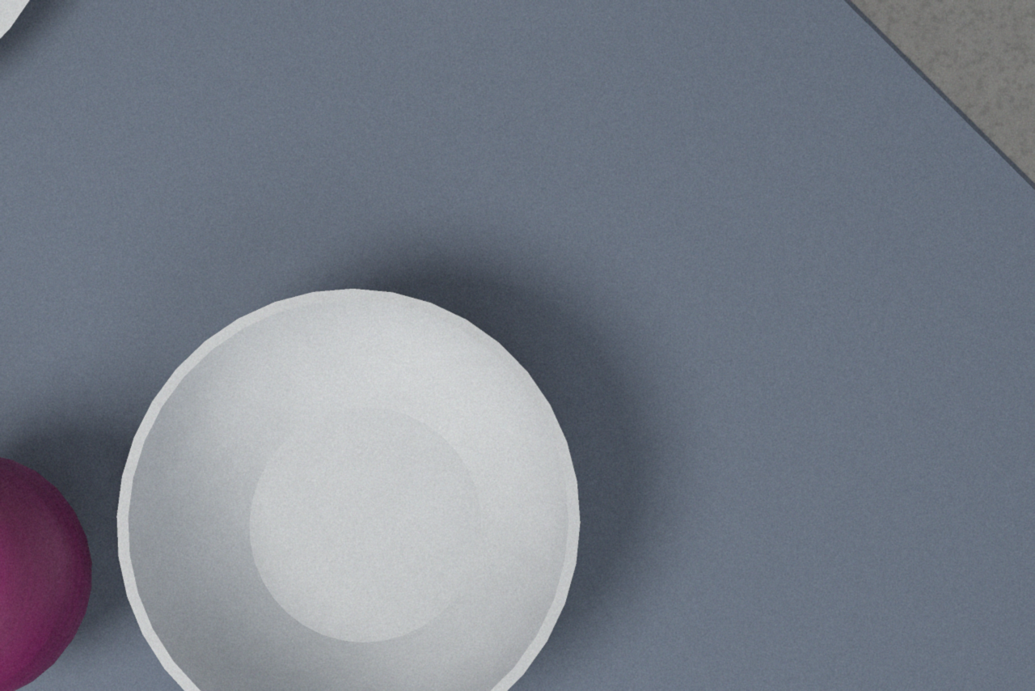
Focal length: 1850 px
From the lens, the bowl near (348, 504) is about 52.0 centimeters away.
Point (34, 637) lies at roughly 47.5 centimeters from the camera.
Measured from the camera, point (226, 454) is 51.7 centimeters away.
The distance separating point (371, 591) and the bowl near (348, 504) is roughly 2.5 centimeters.
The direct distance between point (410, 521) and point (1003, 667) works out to 16.8 centimeters.
